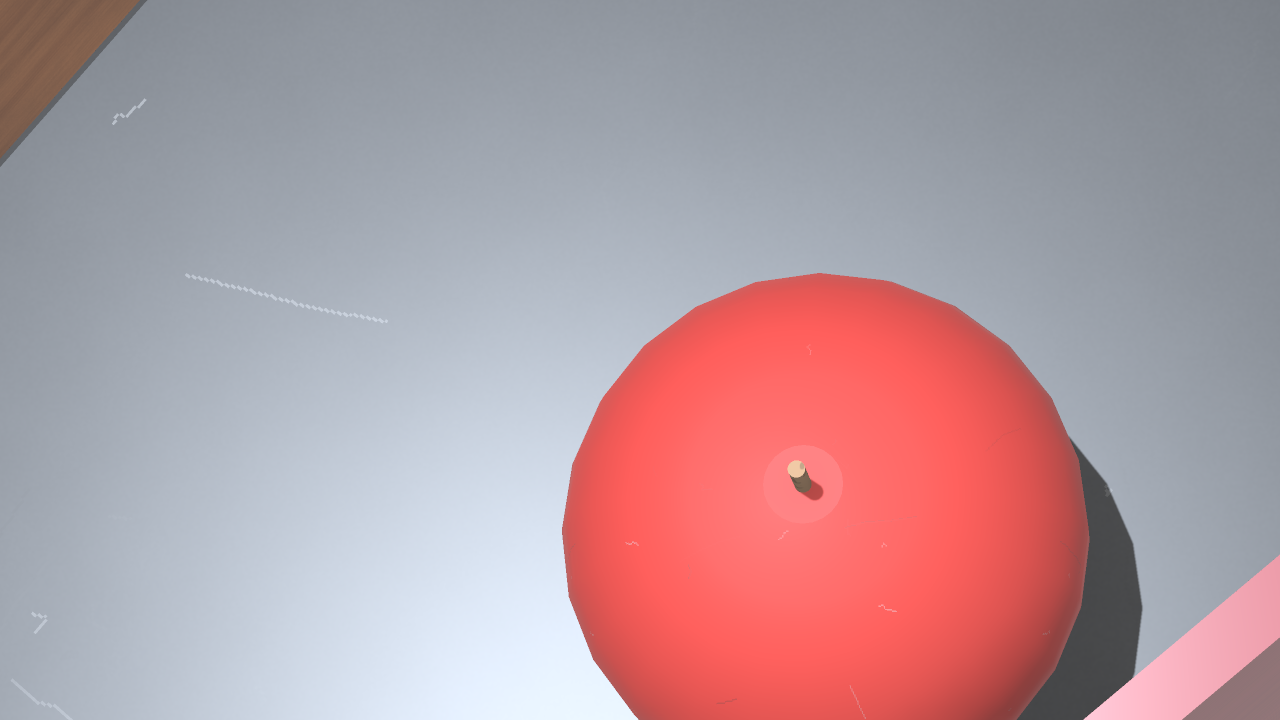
In camera coordinates, the spot at pixel [846, 408] has a depth of 541mm.
The straight-line distance between the spot at pixel [792, 367] and the spot at pixel [846, 408] is 11mm.
The depth of the spot at pixel [1115, 142] is 621mm.
The distance of the spot at pixel [1144, 341] from the spot at pixel [856, 319] is about 79mm.
Seen from the camera, the spot at pixel [856, 319] lies at a depth of 551mm.
